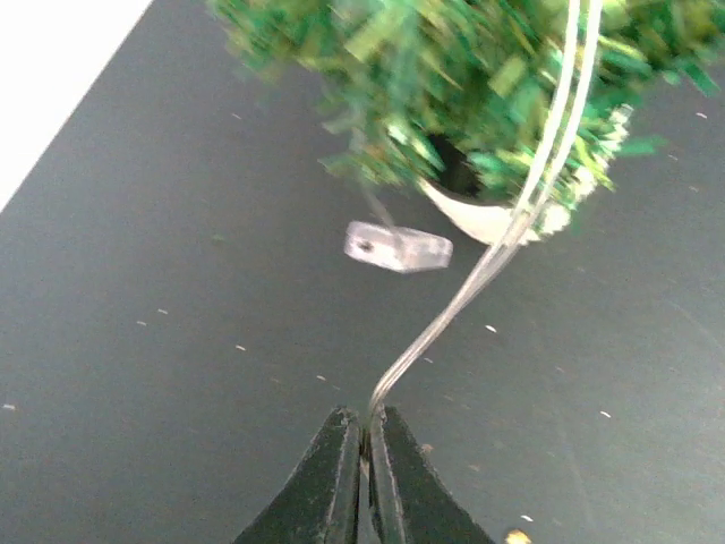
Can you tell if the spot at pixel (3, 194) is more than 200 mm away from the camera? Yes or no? Yes.
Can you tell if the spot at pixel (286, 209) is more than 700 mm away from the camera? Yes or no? No.
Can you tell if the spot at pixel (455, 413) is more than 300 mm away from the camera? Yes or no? No.
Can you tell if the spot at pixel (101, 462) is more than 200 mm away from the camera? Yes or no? Yes.
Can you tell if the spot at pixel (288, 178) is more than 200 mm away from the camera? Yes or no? Yes.
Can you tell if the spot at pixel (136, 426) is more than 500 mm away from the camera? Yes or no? No.
